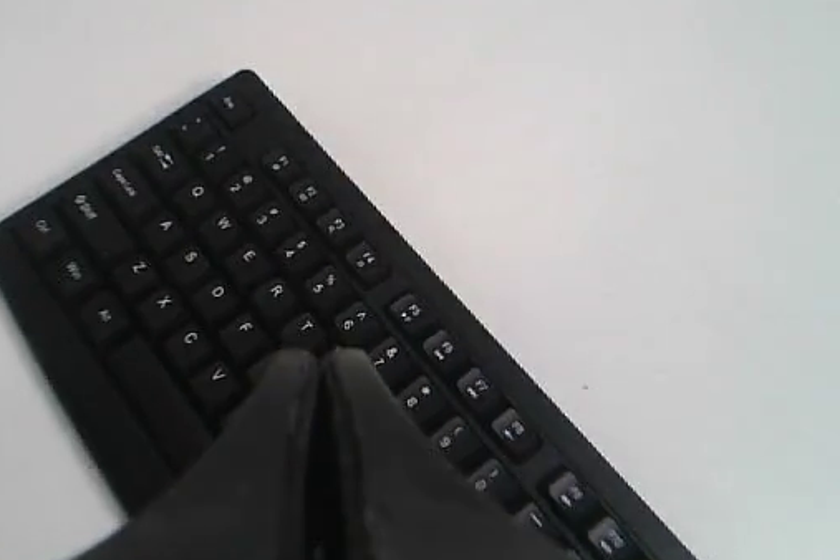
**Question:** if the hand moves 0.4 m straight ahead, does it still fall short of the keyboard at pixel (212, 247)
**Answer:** no

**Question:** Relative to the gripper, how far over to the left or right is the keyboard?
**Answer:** 0.038 m left

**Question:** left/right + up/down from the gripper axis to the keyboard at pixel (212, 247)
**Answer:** 0.038 m left and 0.052 m down

